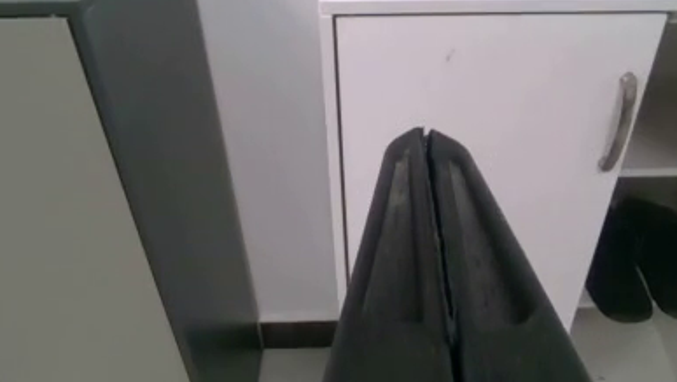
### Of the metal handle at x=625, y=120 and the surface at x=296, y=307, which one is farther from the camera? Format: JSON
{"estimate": "surface at x=296, y=307"}

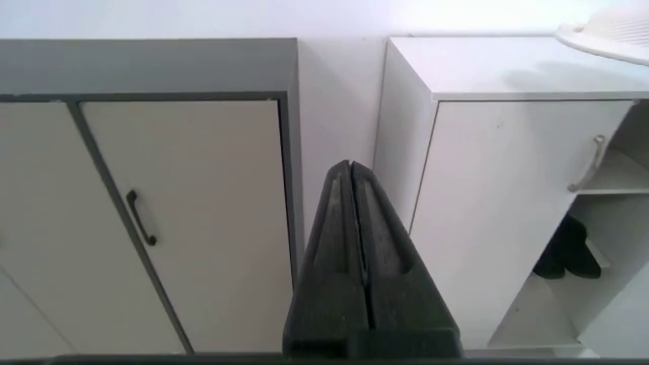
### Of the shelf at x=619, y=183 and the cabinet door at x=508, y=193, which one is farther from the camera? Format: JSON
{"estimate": "shelf"}

